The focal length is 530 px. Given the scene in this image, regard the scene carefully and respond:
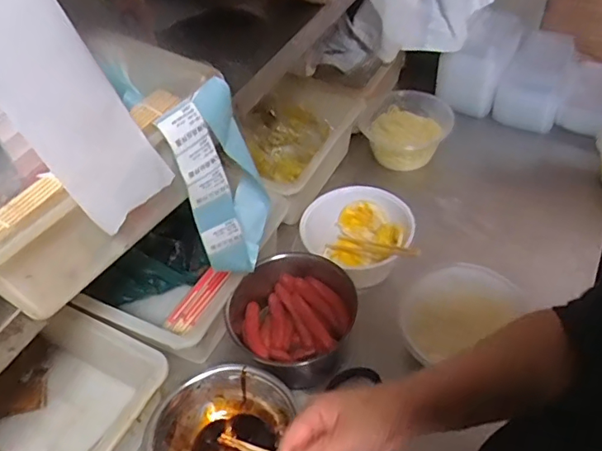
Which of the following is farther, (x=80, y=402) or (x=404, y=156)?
(x=404, y=156)

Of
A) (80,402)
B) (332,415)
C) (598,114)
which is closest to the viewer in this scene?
(332,415)

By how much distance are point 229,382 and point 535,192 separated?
0.63 metres

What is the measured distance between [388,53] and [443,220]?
1.097 feet

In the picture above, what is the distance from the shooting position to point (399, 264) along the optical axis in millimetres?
729

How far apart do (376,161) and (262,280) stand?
33.5 cm

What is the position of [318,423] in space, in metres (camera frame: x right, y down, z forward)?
(0.014, 0.156, 0.407)

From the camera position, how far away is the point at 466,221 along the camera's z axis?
887 millimetres

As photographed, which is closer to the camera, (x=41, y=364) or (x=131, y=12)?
(x=131, y=12)

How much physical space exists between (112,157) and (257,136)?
602 millimetres

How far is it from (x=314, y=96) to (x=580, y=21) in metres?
0.54

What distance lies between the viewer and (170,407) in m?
0.66

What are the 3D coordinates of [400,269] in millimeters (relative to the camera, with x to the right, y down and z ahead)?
(140, 62, 731)

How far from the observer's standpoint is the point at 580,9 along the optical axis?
98.8cm

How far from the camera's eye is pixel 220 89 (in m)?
0.48

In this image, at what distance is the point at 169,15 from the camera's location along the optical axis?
0.80 metres

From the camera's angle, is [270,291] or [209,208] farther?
[270,291]

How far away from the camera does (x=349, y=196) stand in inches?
32.96

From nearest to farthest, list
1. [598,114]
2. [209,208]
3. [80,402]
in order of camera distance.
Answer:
[209,208] < [80,402] < [598,114]

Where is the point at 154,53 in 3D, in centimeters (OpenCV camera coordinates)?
(-14.3, -16.7, 52.5)

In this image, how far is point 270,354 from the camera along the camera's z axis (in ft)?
2.26

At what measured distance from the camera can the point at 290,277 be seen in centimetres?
76.6

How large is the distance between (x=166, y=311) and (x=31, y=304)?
0.39 meters
